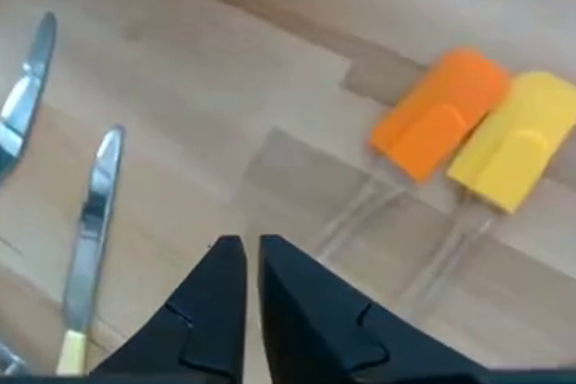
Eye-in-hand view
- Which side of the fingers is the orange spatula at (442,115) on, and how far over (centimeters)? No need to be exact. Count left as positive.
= -9
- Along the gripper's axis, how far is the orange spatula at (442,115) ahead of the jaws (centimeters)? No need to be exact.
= 14
